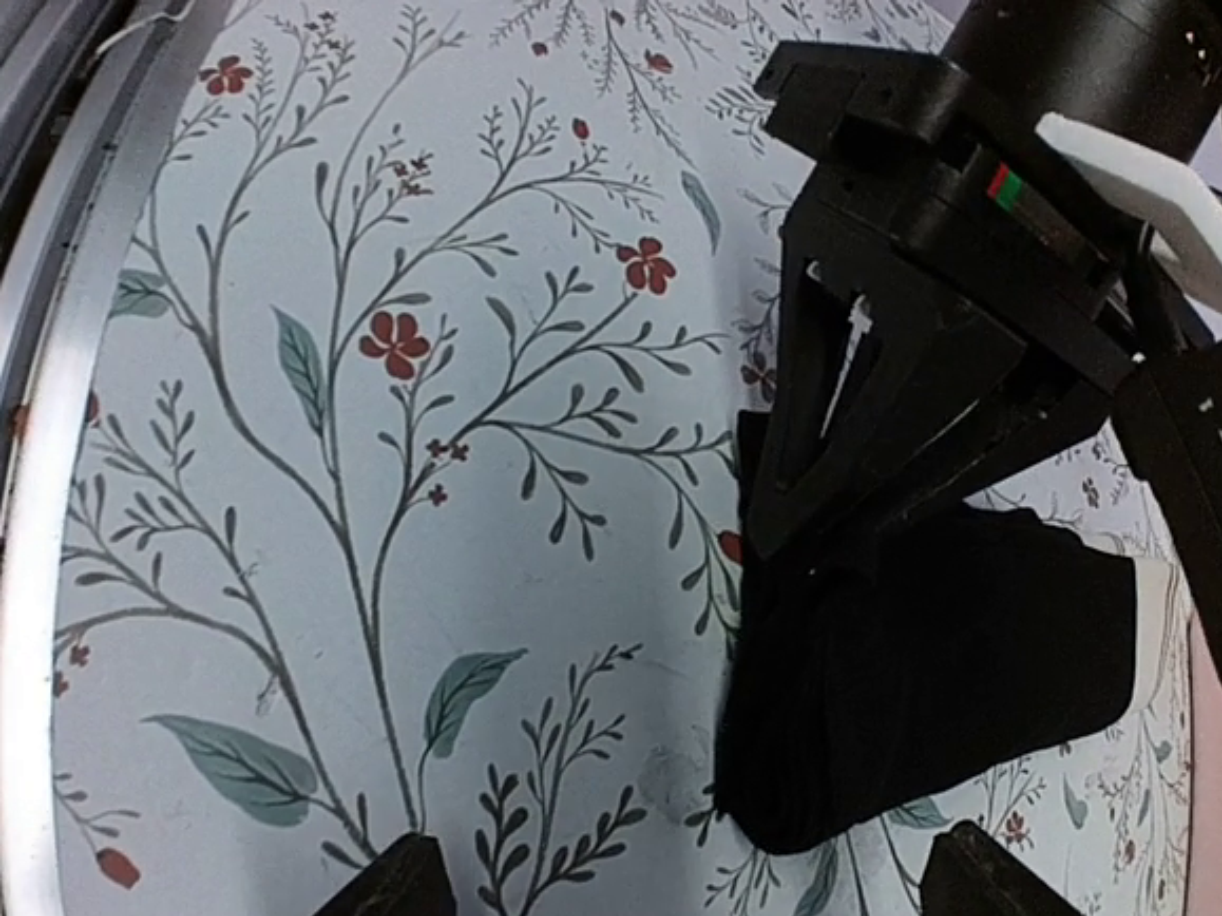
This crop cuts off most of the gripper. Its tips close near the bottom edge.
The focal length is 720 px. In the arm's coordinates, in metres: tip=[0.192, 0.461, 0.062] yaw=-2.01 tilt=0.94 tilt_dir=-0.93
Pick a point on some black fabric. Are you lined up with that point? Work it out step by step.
Black fabric: pixel (967, 649)
Spot straight below the gripper: (548, 834)
Offset right in the image ≈ 0.133 m
Offset up in the image ≈ 0.045 m
Image right, in the arm's axes = (cos(yaw), sin(yaw)) = (cos(-2.01), sin(-2.01)) = (-0.425, -0.905)
Image up, in the arm's axes = (-sin(yaw), cos(yaw)) = (0.905, -0.425)
Move = offset right × image right + offset up × image up = 0.133 × (-0.425, -0.905) + 0.045 × (0.905, -0.425) = (-0.016, -0.139) m
New position = tip + move = (0.192, 0.461) + (-0.016, -0.139) = (0.176, 0.322) m
Distance to move = √((-0.016)² + (-0.139)²) = 0.140 m
Lined up (within 0.02 m)? 0.140 ≥ 0.02, so no
